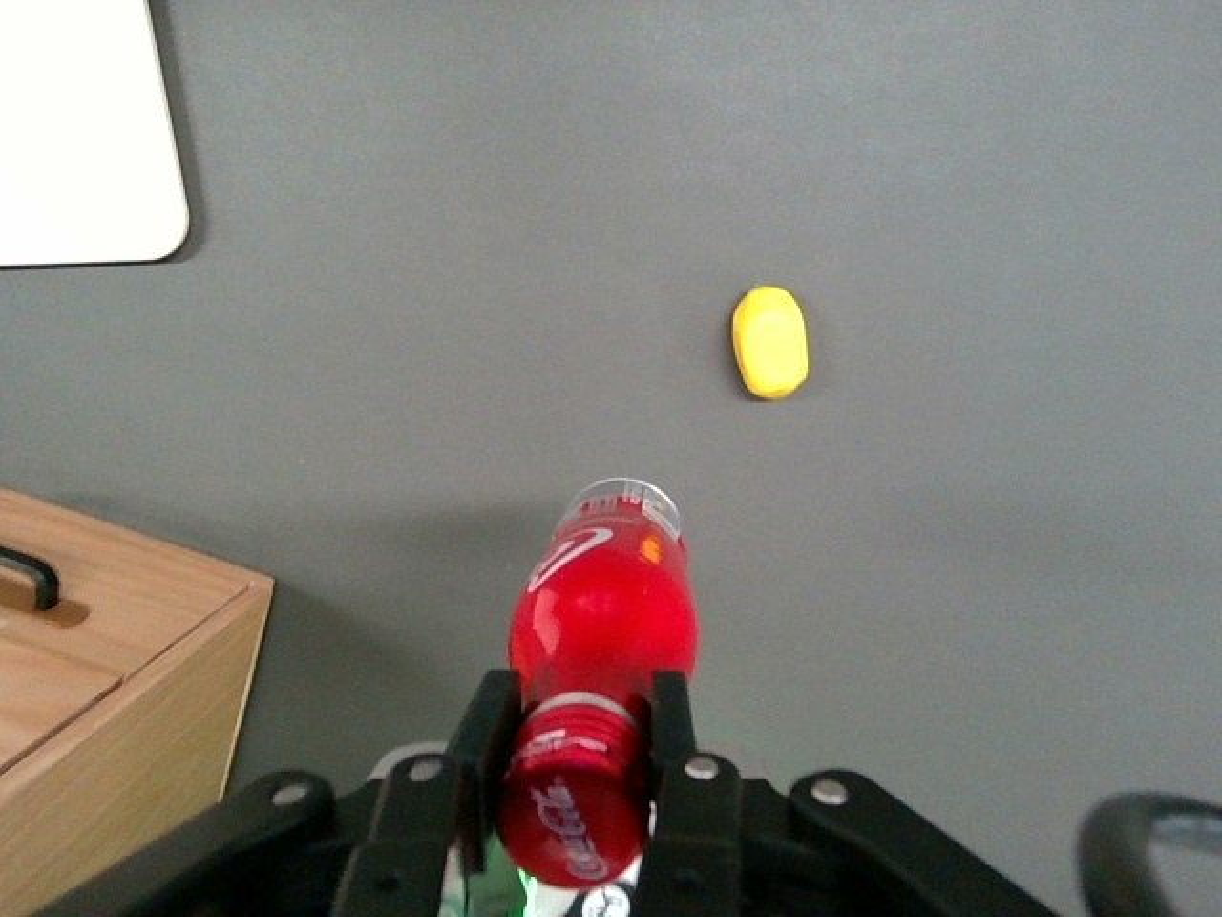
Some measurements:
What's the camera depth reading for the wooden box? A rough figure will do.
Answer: 45 cm.
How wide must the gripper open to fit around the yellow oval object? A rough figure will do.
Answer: 5 cm.
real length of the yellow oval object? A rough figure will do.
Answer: 8 cm.
